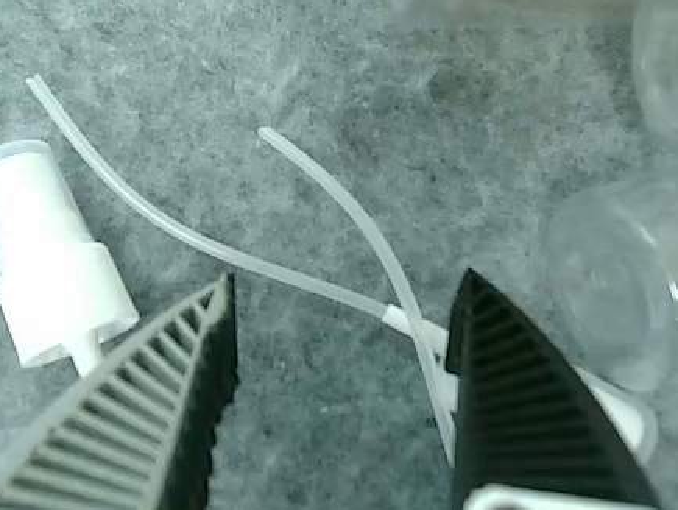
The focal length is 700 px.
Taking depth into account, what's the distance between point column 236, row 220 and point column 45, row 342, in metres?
0.046 metres
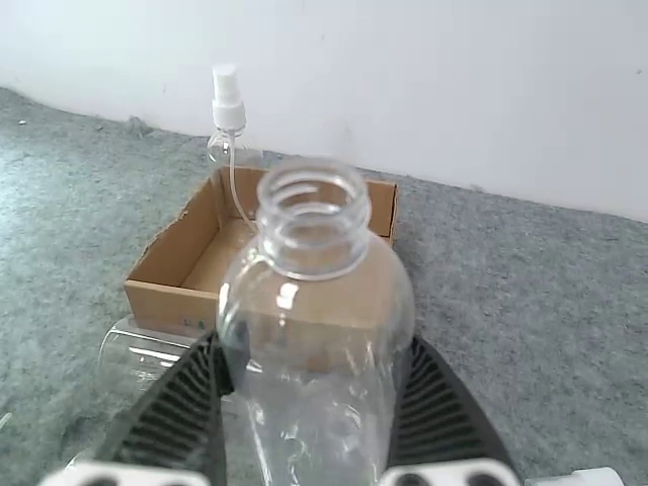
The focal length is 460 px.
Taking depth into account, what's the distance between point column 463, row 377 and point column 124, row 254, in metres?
0.265 metres
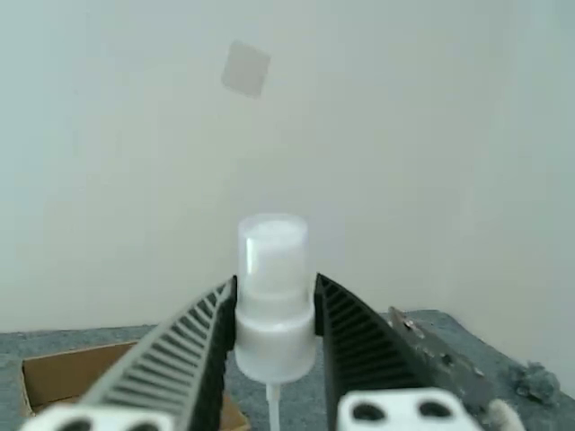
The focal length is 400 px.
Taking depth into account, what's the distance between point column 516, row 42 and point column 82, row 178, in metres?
0.792 metres
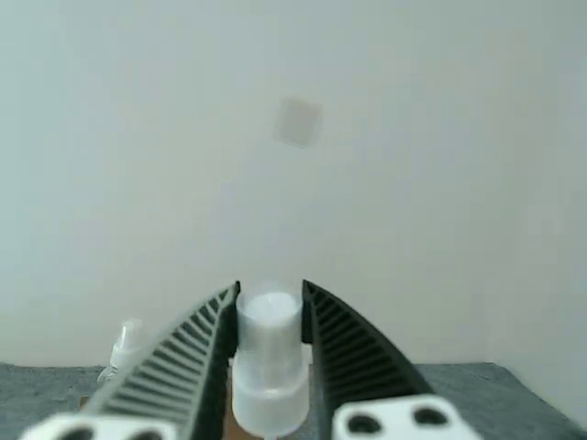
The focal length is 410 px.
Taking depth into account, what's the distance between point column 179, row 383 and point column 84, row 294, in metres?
0.518 metres
